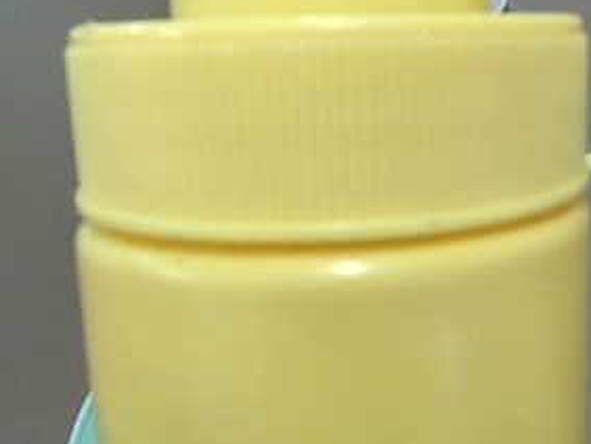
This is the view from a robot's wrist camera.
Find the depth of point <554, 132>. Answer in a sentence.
Seen from the camera, point <554, 132> lies at a depth of 75 millimeters.
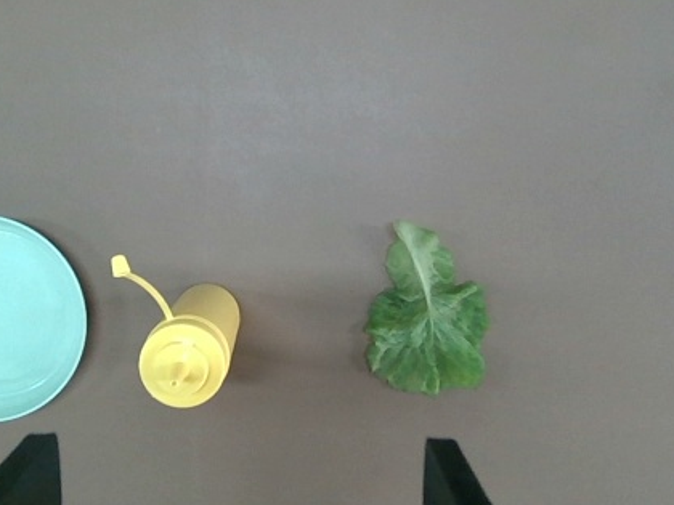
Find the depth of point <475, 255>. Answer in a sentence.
Seen from the camera, point <475, 255> lies at a depth of 606 millimeters.
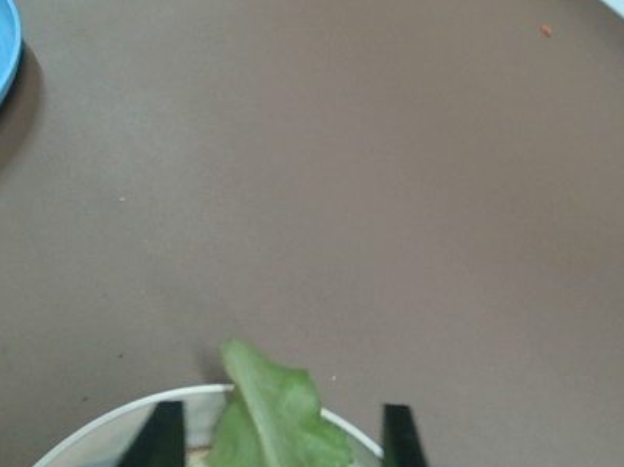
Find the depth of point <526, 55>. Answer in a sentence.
Seen from the camera, point <526, 55> lies at a depth of 415 millimeters.
